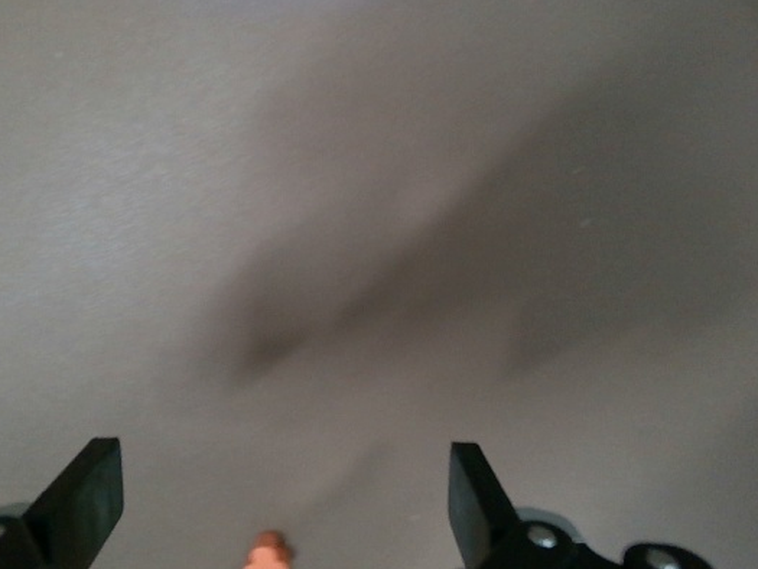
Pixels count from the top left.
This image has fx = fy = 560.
What planar move lines the claw up with the blurred orange letter, no forward motion? Reply in plain English.
Move the gripper 0.4 inches left and 2.5 inches down.
What is the projected distance from the fingertips to the blurred orange letter along the approach direction? Reply in plain English.
1.5 inches ahead.
